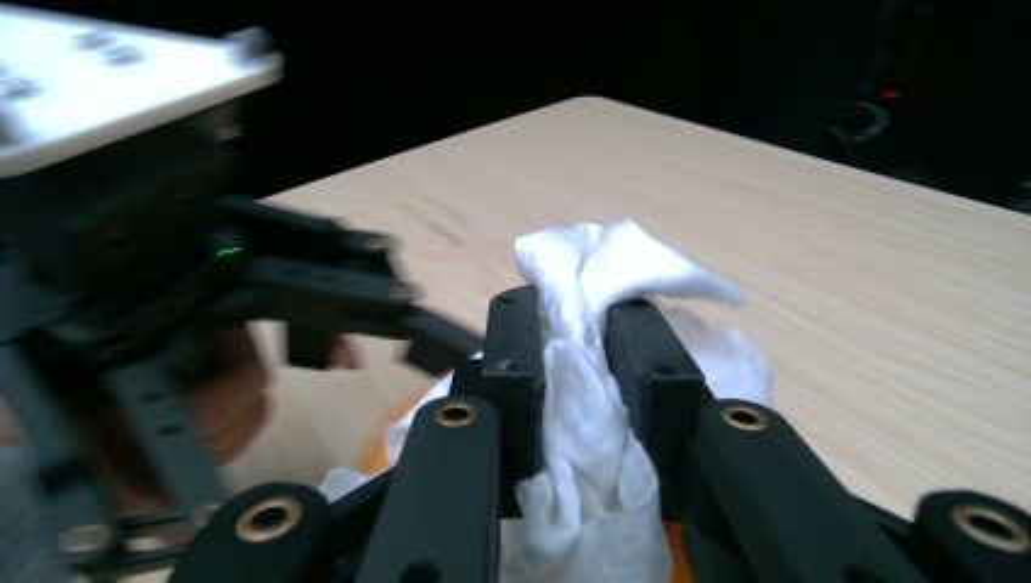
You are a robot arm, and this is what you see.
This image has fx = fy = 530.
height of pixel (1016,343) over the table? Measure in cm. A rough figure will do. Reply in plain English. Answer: Its height is 0 cm.
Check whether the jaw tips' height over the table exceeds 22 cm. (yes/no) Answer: no
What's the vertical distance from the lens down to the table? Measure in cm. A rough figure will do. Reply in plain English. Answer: It's 21 cm up.
